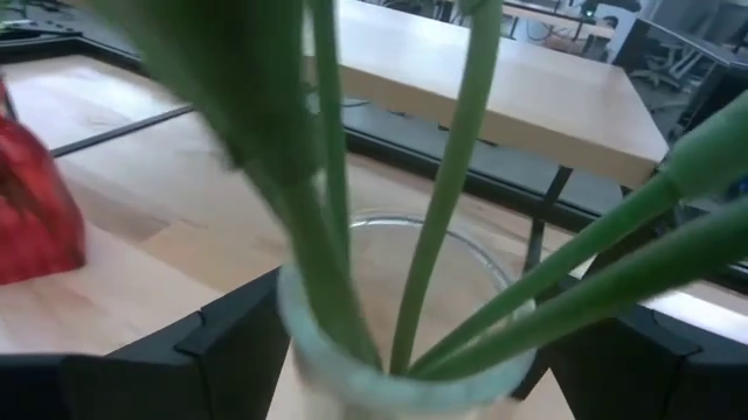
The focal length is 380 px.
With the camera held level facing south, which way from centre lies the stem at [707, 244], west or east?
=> West.
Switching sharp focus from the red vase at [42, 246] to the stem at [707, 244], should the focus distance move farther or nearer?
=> Nearer.
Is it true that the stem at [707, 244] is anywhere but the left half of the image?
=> Yes.
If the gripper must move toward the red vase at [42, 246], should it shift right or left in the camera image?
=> Left.
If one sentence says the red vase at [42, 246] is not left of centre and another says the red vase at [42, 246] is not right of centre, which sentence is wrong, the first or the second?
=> The first.
